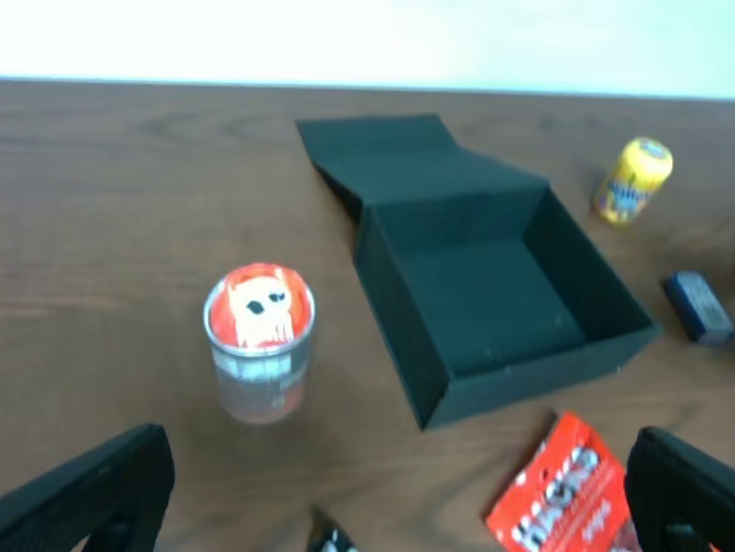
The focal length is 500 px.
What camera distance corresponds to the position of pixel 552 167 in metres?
0.654

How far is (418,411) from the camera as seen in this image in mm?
391

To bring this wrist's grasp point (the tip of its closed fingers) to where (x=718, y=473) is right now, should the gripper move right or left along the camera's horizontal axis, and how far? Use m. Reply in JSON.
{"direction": "right", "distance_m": 0.047}

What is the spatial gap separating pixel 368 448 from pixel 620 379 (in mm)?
249

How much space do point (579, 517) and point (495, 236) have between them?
0.925 ft

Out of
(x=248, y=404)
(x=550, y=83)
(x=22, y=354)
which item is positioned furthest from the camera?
(x=550, y=83)

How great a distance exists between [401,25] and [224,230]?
0.385m

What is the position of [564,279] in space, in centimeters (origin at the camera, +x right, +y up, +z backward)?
(19.6, -0.4, -48.4)

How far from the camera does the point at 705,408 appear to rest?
44.1cm

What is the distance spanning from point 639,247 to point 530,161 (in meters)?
0.178

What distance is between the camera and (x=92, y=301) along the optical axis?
423 mm

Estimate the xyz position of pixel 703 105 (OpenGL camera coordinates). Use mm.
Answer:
(606, 308, -856)

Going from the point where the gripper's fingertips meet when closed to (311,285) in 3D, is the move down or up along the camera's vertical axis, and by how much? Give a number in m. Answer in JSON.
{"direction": "up", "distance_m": 0.025}

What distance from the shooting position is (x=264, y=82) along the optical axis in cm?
67.7

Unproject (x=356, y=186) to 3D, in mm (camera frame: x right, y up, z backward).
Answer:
(-10, 84, -467)

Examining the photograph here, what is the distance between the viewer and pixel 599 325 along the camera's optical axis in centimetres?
44.8

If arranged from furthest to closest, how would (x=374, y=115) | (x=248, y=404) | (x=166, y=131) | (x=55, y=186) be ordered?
(x=374, y=115), (x=166, y=131), (x=55, y=186), (x=248, y=404)

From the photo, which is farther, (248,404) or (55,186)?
(55,186)

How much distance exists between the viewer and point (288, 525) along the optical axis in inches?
13.19

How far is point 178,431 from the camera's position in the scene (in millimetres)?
364

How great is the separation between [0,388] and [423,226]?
358 millimetres

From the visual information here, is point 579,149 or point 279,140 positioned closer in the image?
point 279,140

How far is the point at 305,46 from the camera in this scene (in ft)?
2.153

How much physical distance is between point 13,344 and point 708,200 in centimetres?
80.9

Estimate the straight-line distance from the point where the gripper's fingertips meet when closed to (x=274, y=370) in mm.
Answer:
240

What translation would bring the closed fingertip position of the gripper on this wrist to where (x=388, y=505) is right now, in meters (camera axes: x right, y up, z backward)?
(0.011, -0.129, -0.256)
